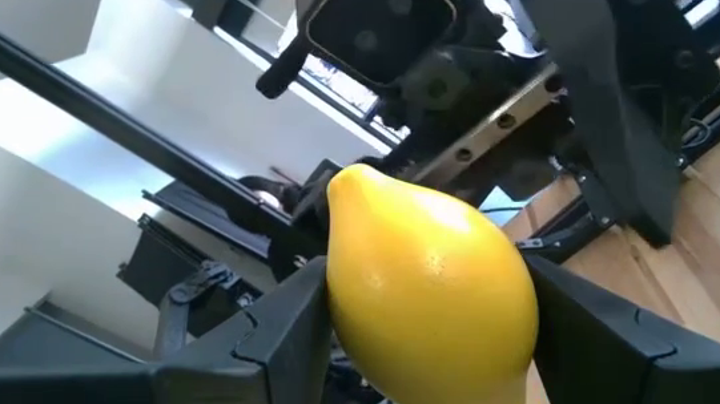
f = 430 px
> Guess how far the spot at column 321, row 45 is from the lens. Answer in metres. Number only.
0.16
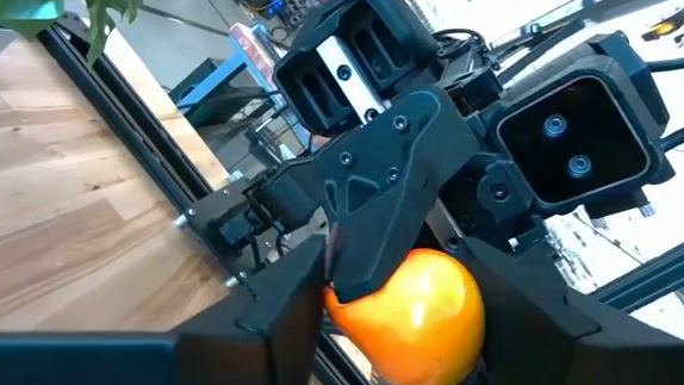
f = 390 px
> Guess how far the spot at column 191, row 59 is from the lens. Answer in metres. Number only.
3.14
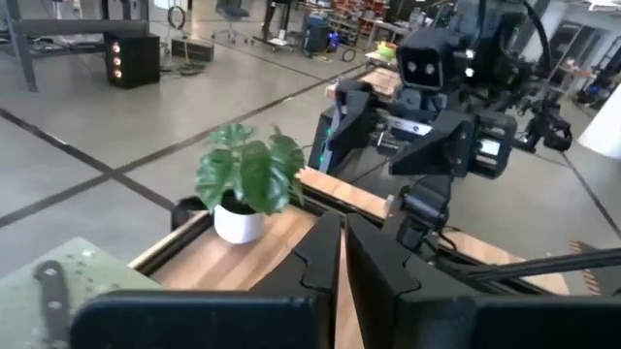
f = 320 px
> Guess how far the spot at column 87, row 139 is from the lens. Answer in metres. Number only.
2.38
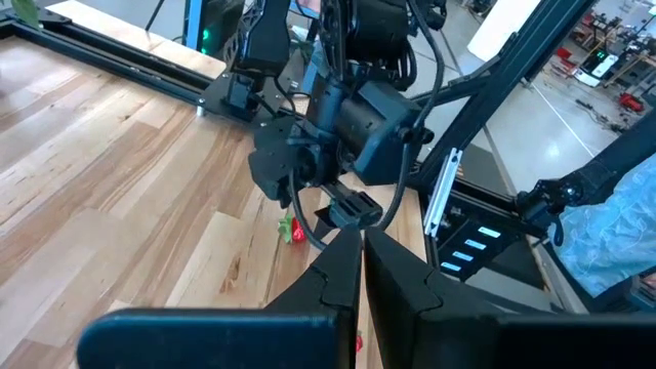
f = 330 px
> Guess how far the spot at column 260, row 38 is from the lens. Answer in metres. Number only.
0.48
